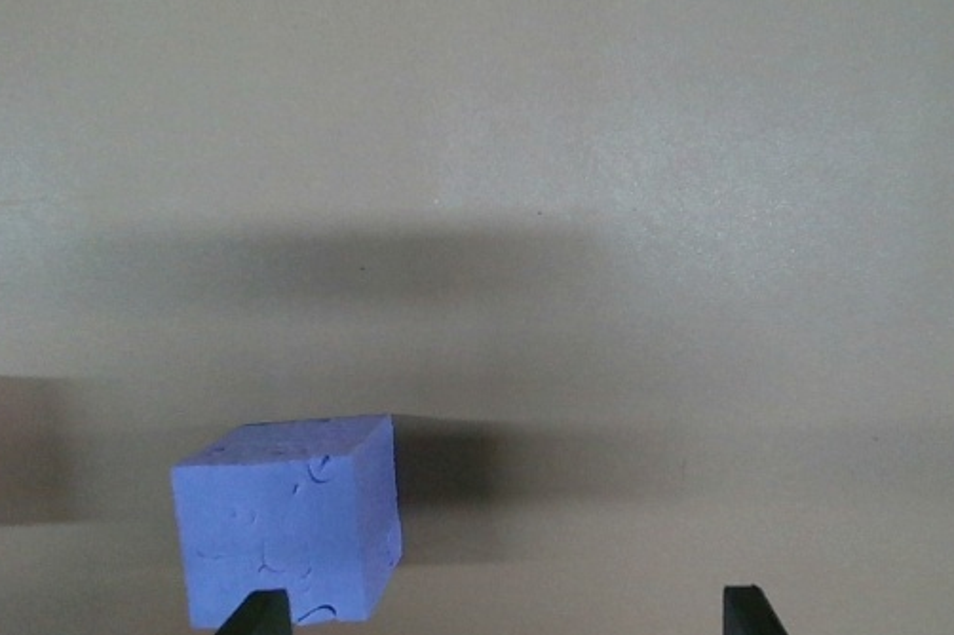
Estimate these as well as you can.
With the gripper as reference, the purple-blue block sits to the left.
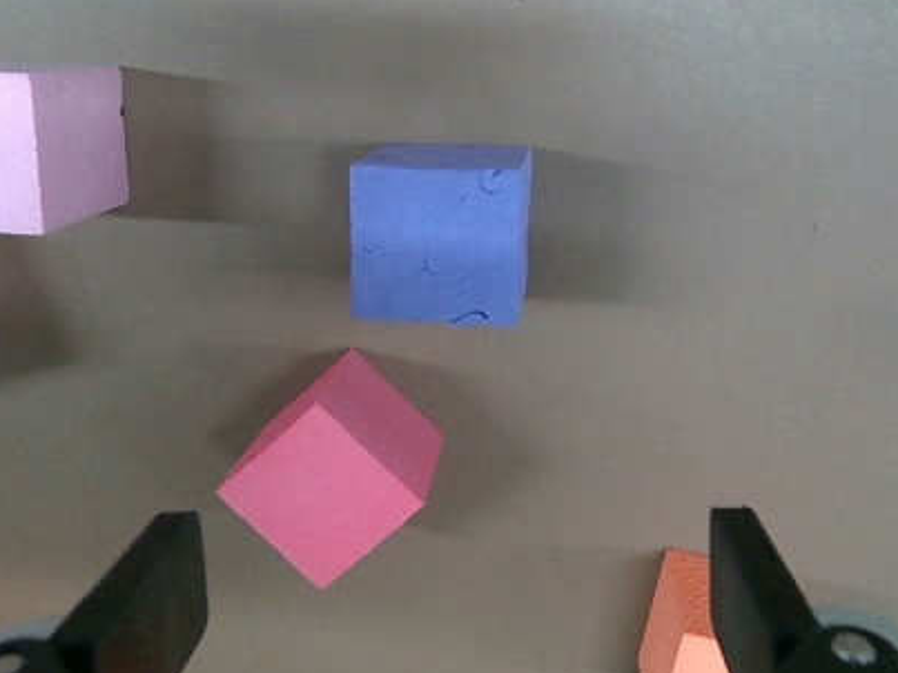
With the gripper as reference, the pink block @ (339,471) sits to the left.
